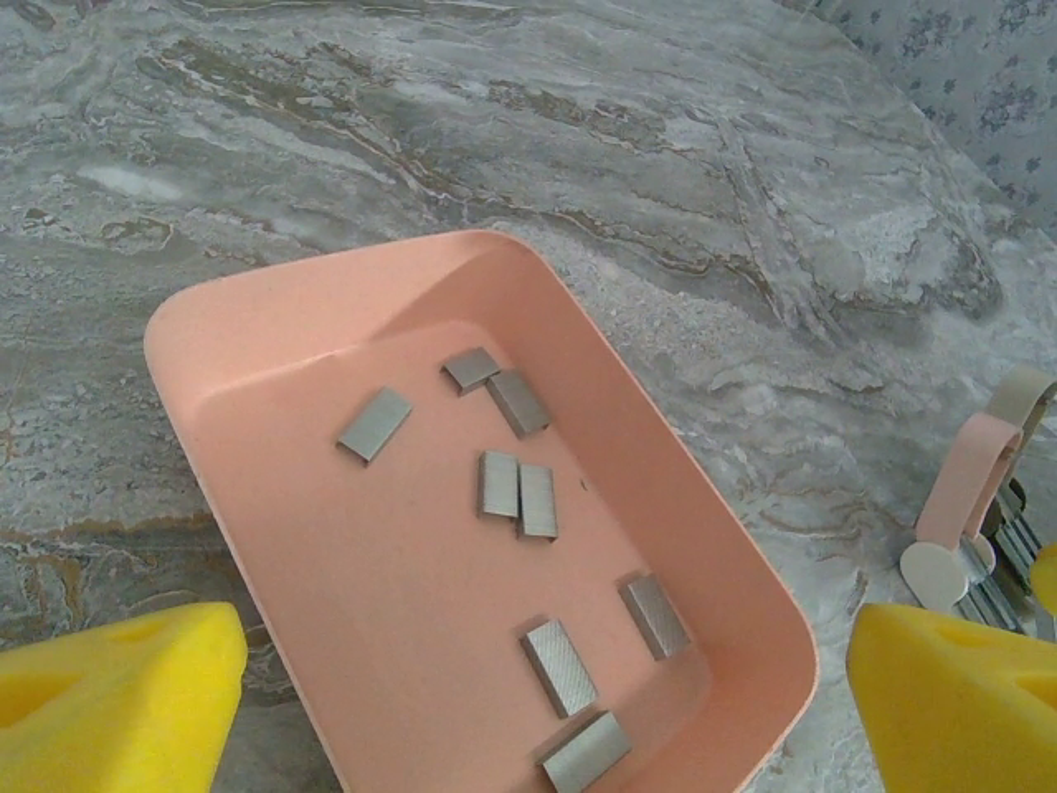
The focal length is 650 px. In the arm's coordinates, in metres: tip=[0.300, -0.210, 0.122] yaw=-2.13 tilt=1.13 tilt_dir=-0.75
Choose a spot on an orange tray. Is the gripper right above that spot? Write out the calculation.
Orange tray: pixel (398, 598)
Going straight down, the gripper lands at: (402, 751)
Offset right in the picture ≈ -0.007 m
Offset up in the picture ≈ 0.039 m
Picture right, in the arm's axes = (cos(yaw), sin(yaw)) = (cos(-2.13), sin(-2.13)) = (-0.531, -0.848)
Picture up, in the arm's axes = (-sin(yaw), cos(yaw)) = (0.848, -0.531)
Move = offset right * picture right + offset up * picture up = -0.007 * (-0.531, -0.848) + 0.039 * (0.848, -0.531) = (0.037, -0.015) m
Target = tip + move = (0.300, -0.210) + (0.037, -0.015) = (0.337, -0.225) m
Distance to move = sqrt(0.037^2 + (-0.015)^2) = 0.040 m
Lined up (within 0.02 m)? 0.040 >= 0.02, so no
